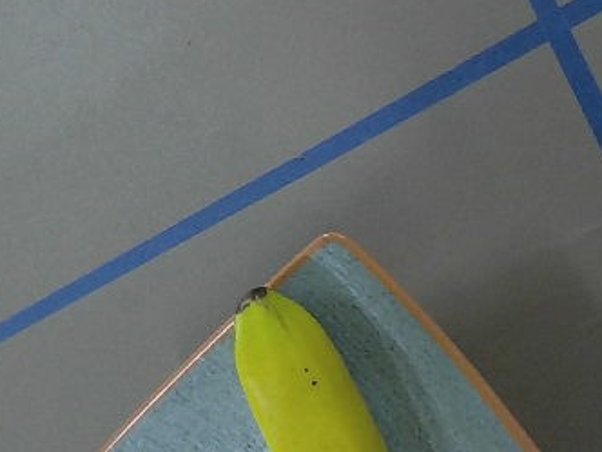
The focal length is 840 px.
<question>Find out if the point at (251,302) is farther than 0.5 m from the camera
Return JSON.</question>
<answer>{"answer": false}</answer>
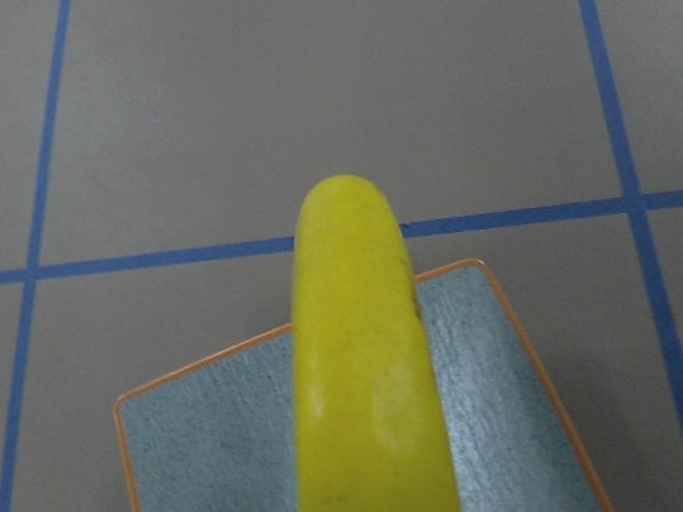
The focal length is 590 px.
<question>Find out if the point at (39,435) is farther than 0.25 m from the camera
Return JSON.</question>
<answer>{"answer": true}</answer>
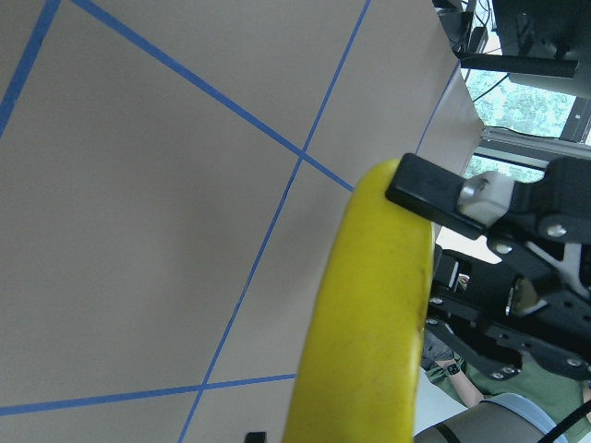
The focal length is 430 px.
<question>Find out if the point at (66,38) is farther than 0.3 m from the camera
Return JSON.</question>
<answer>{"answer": true}</answer>
